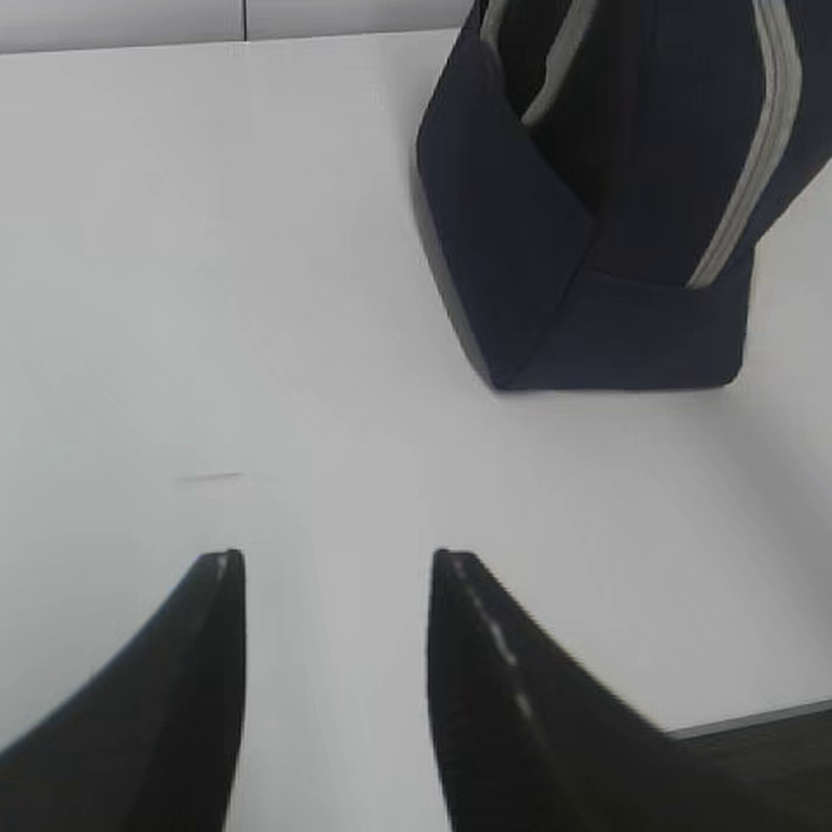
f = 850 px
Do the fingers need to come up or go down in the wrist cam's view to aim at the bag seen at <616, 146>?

up

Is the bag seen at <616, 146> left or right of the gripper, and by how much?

right: 0.125 m

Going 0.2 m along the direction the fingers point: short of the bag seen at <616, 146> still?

yes

